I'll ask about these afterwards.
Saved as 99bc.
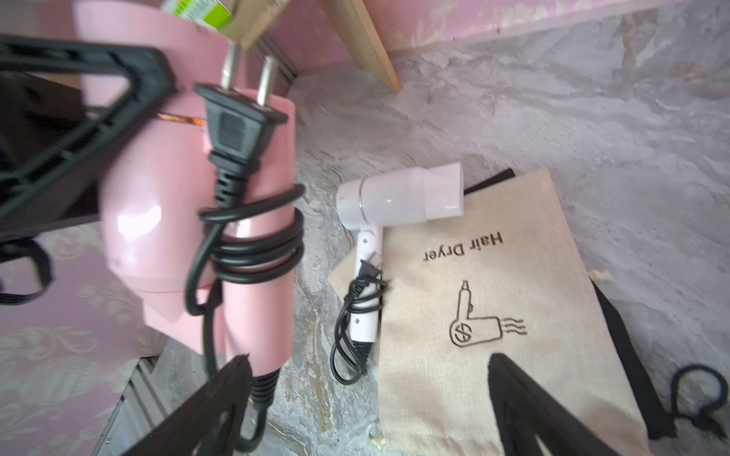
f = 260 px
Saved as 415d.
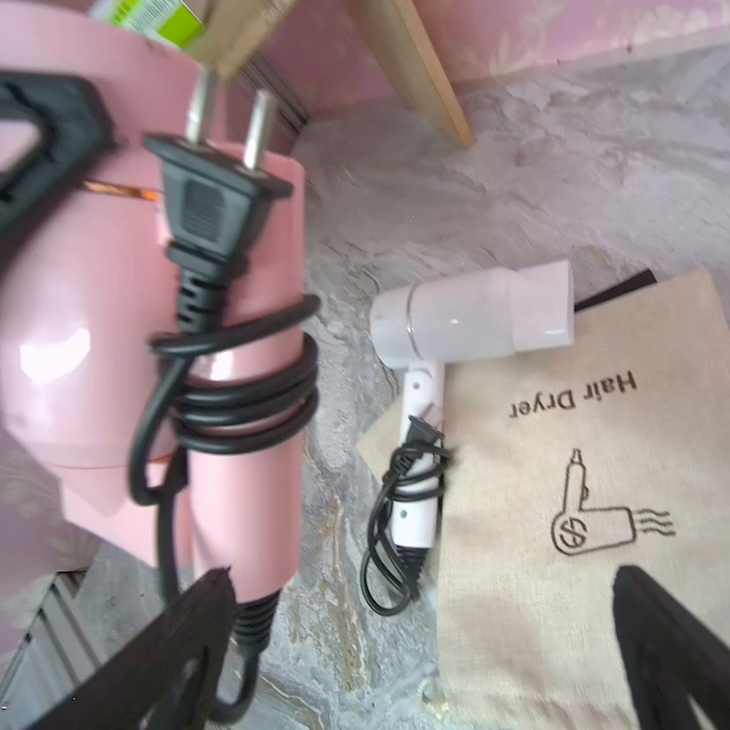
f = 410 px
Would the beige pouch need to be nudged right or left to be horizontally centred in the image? Left.
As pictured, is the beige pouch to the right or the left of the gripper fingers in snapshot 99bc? Right.
